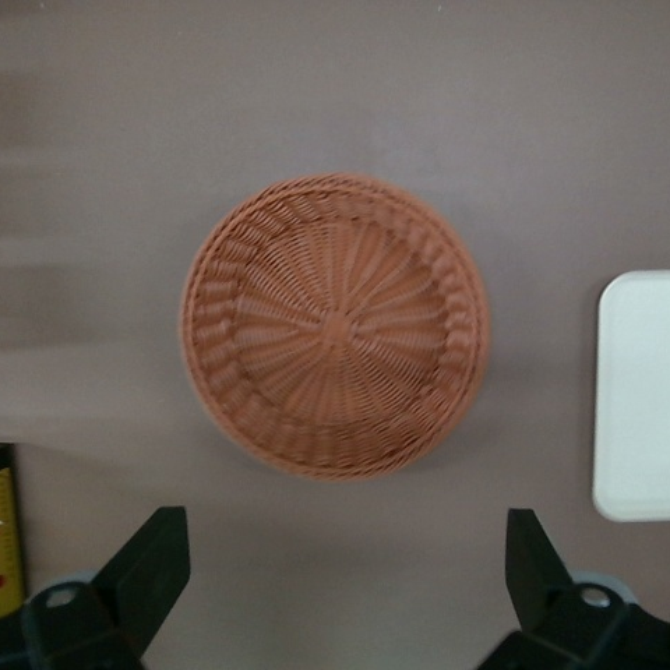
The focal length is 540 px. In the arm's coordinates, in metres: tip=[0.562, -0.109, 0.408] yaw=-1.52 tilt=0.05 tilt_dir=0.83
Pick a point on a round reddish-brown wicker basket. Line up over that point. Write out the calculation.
Round reddish-brown wicker basket: pixel (337, 328)
Where the gripper would land: (391, 343)
Gap right in the image ≈ -0.055 m
Gap up in the image ≈ 0.015 m
Image right, in the arm's axes = (cos(yaw), sin(yaw)) = (cos(-1.52), sin(-1.52)) = (0.051, -0.999)
Image up, in the arm's axes = (-sin(yaw), cos(yaw)) = (0.999, 0.051)
Move = gap right × image right + gap up × image up = -0.055 × (0.051, -0.999) + 0.015 × (0.999, 0.051) = (0.012, 0.056) m
New position = tip + move = (0.562, -0.109) + (0.012, 0.056) = (0.574, -0.053) m
Distance to move = √(0.012² + 0.056²) = 0.057 m
Lined up to begin with (within 0.02 m)? 0.057 ≥ 0.02, so no
